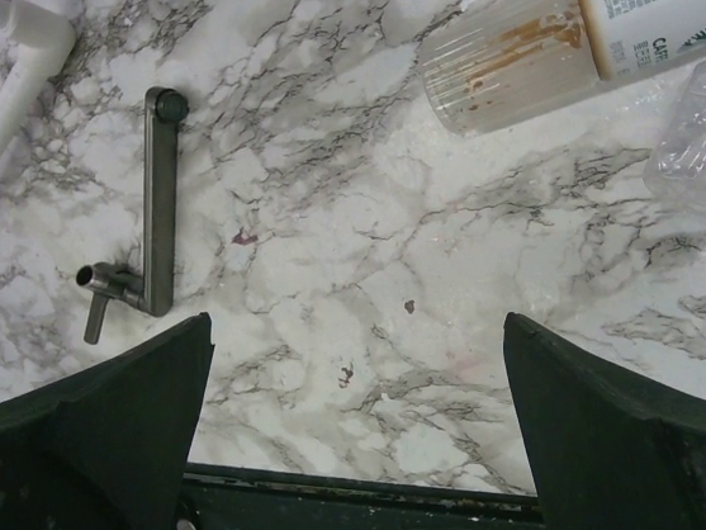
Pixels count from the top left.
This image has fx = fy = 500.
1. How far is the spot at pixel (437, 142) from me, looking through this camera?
30.1 centimetres
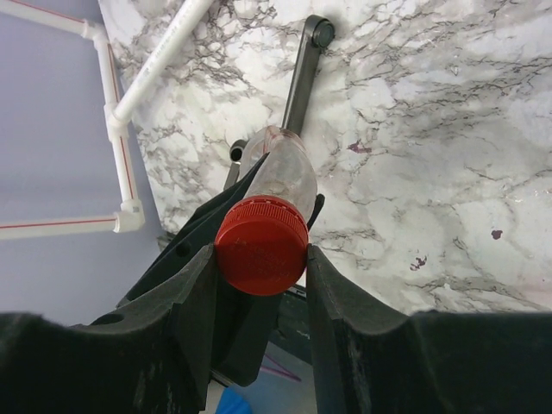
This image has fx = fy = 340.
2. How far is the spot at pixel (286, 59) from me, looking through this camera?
37.0 centimetres
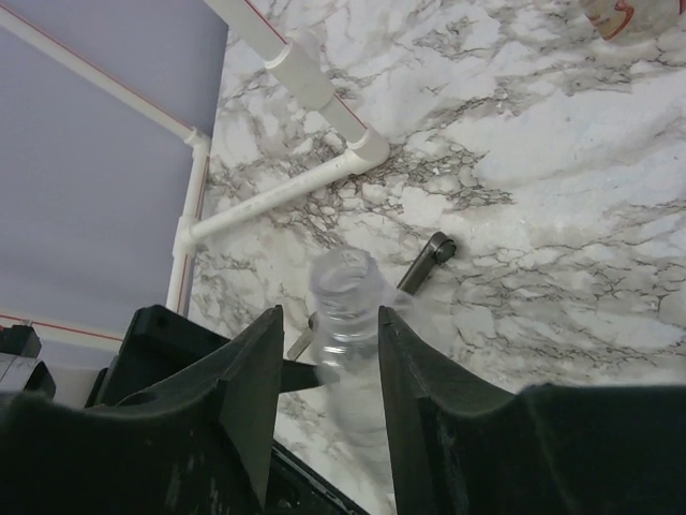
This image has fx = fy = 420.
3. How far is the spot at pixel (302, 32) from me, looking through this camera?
38.1 centimetres
